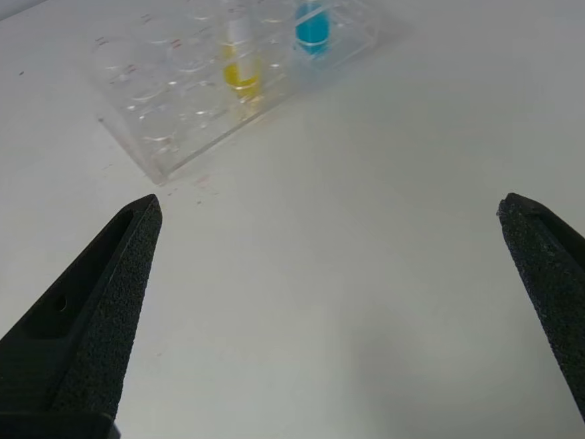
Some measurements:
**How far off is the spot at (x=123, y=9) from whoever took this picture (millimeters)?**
421 mm

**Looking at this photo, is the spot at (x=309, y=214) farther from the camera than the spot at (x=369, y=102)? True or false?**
false

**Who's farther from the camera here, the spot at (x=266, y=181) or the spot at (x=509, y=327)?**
the spot at (x=266, y=181)

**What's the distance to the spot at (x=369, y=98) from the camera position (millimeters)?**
368 mm

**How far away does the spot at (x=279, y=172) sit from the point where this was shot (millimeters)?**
331 mm

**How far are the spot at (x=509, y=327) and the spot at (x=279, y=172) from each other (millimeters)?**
192 mm

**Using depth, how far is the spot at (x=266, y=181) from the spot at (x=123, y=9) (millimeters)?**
249 mm

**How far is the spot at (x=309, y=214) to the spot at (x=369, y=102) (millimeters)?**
123 mm

